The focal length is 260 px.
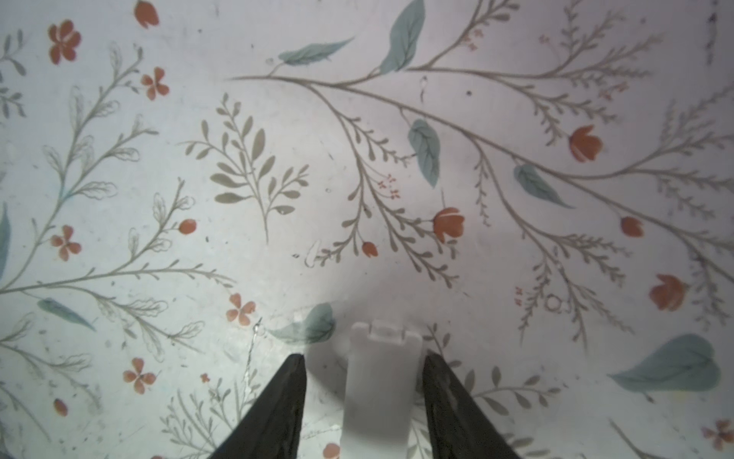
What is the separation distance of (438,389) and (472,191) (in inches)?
2.47

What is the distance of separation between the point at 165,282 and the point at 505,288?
0.135 meters

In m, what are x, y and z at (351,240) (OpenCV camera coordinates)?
(-0.005, 0.006, 0.099)

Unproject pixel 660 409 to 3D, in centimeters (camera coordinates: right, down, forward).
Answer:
(10.4, 6.1, 9.0)

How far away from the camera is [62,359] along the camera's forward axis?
113mm

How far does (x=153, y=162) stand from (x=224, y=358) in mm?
81

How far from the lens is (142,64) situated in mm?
104

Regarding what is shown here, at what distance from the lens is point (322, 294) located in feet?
0.329

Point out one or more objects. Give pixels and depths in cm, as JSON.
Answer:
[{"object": "flat white plastic cover", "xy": [377, 397], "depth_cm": 9.5}]

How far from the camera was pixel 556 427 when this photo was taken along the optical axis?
0.093 metres

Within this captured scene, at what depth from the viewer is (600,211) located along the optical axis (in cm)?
9.0

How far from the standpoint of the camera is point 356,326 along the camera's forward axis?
99 millimetres

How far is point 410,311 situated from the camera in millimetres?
97

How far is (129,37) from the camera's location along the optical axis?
0.105 meters

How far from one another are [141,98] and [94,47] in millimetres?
29
